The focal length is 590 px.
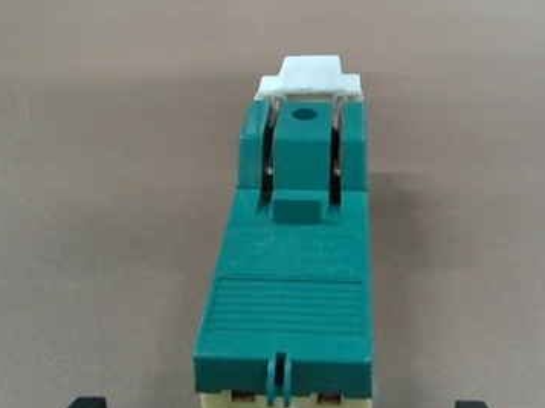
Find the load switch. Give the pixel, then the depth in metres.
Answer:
(287,260), 0.165 metres

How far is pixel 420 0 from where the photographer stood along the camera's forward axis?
17.93 inches

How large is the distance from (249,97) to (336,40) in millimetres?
100

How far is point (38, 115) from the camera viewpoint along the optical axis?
0.32 metres

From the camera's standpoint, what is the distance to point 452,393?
6.35 inches

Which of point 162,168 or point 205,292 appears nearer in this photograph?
point 205,292

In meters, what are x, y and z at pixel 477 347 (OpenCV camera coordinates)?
(0.062, 0.043, 0.174)

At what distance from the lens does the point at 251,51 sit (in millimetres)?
381

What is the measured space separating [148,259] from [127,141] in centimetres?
9.2

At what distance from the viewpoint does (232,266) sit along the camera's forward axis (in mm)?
164

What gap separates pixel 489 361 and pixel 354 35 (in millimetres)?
278

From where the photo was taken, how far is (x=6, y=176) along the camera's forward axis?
0.880 ft

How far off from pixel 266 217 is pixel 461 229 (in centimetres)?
8.4

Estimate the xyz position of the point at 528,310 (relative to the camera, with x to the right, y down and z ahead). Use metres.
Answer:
(0.083, 0.035, 0.185)

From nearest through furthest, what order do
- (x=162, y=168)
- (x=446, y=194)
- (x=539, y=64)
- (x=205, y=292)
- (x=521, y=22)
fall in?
(x=205, y=292)
(x=446, y=194)
(x=162, y=168)
(x=539, y=64)
(x=521, y=22)

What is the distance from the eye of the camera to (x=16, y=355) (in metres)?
0.18

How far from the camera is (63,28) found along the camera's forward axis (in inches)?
16.90
